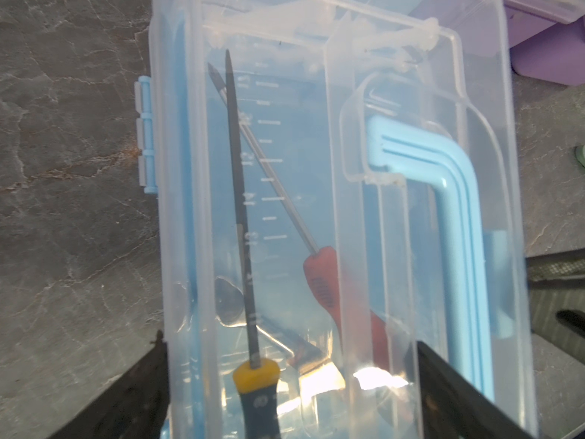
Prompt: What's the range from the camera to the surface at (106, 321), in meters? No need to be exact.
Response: The camera is 0.16 m from the surface at (106, 321).

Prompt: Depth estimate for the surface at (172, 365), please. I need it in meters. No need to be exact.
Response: About 0.09 m from the camera.

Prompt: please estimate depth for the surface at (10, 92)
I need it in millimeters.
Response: Estimated at 143 mm.

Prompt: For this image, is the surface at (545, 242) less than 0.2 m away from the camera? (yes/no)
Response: no

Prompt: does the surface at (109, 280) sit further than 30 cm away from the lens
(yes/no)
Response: no

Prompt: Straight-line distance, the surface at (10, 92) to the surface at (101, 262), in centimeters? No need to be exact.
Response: They're about 11 cm apart.

